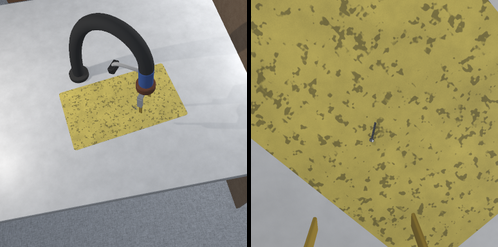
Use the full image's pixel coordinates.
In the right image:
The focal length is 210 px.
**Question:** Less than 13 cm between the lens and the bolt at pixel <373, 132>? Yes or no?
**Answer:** no

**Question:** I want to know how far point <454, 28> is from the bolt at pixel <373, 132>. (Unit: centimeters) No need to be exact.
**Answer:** The 3D distance between point <454, 28> and the bolt at pixel <373, 132> comes to 15 cm.

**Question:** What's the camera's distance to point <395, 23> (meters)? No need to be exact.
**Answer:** The distance between the lens and point <395, 23> is 0.23 m.

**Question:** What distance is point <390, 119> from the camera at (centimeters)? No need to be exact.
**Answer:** From where the picture was taken, point <390, 119> is about 25 cm away.

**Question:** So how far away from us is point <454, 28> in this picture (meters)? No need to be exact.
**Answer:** Point <454, 28> sits 0.23 m from the camera.

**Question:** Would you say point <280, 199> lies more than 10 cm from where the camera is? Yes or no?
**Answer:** yes

